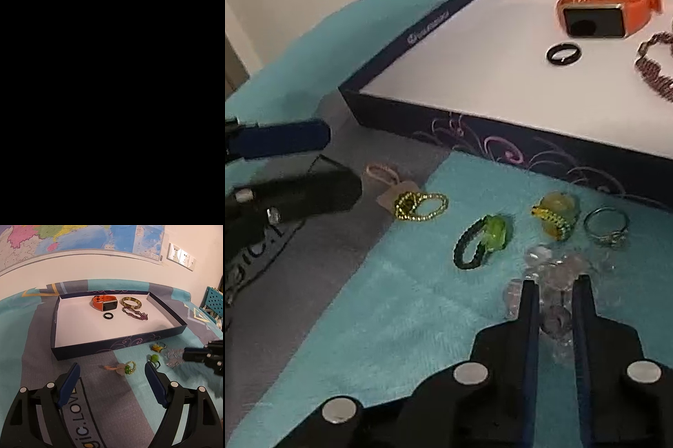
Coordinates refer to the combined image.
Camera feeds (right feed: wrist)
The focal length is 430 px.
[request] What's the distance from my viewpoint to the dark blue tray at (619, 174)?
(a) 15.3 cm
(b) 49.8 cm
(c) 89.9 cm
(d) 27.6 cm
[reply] (a) 15.3 cm
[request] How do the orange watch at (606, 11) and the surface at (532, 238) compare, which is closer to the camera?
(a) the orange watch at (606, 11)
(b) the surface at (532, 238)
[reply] (b) the surface at (532, 238)
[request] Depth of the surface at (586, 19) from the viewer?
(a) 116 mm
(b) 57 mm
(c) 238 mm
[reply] (c) 238 mm
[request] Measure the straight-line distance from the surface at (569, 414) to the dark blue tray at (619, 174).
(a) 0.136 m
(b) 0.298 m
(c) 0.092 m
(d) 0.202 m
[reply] (c) 0.092 m
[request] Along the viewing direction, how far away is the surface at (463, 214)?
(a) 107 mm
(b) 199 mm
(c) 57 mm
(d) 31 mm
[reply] (b) 199 mm
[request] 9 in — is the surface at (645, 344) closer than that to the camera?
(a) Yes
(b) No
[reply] (a) Yes
